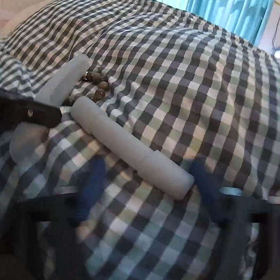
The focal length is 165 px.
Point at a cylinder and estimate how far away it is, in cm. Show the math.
Pixel: (128, 142)
Opposite edges: (122, 159), (137, 138)
Size in pixels = √((137 − 122)² + (159 − 138)²) = 26 px
Actual size ≈ 1.8 cm
Depth = focal length × actual size / size in pixels = 165 × 1.8 / 26 = 11.4 cm
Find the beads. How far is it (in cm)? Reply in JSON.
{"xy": [100, 85], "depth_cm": 17.7}
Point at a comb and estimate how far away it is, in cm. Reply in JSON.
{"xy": [64, 86], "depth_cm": 12.7}
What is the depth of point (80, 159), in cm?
11.2
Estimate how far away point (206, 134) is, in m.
0.126
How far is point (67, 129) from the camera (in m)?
0.126
